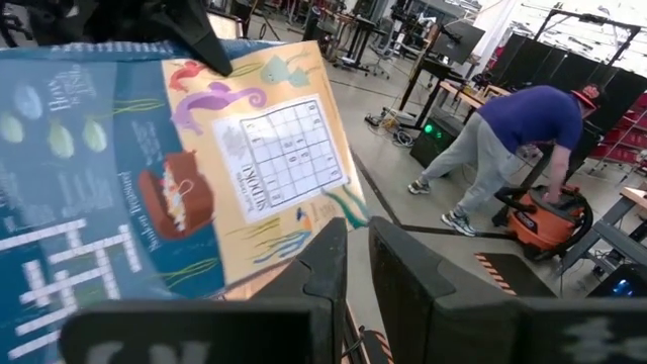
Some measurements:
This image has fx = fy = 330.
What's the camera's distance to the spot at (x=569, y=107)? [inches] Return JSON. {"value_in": 79.5}
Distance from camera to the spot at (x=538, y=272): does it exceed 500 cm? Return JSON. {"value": false}
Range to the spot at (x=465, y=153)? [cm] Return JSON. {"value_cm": 251.1}
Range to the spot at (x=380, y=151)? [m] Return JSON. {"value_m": 3.355}
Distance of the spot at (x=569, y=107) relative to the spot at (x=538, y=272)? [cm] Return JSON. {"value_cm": 116.7}
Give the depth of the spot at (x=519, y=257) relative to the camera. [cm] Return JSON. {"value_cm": 244.5}
